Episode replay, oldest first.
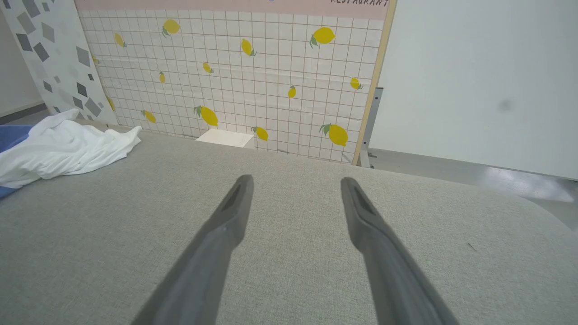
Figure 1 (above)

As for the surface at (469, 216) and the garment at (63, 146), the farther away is the garment at (63, 146).
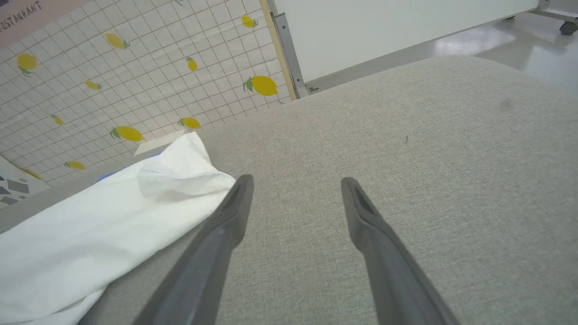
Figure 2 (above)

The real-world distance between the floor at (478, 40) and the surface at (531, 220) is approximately 120 centimeters.
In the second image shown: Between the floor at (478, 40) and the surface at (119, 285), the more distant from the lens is the floor at (478, 40).
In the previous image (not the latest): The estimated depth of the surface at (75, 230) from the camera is 26 centimeters.
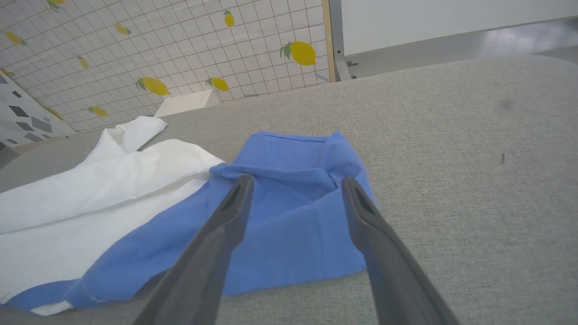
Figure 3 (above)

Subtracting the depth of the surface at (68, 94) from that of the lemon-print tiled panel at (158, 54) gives -12 centimeters.
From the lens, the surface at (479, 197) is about 17 centimeters away.
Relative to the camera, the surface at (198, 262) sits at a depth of 6 centimeters.
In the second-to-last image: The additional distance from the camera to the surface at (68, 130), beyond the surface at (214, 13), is 19 centimeters.
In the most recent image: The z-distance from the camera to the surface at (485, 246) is 15 centimeters.
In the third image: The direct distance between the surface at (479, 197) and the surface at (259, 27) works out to 70 centimeters.
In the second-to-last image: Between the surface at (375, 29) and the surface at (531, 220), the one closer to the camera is the surface at (531, 220).
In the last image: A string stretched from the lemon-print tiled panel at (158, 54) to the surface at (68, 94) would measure 48 centimeters.
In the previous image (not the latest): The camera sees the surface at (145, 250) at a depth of 21 centimeters.
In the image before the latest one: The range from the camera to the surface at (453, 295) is 13 centimeters.
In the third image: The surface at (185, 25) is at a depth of 67 centimeters.
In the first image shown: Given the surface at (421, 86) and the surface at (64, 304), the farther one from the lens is the surface at (421, 86).
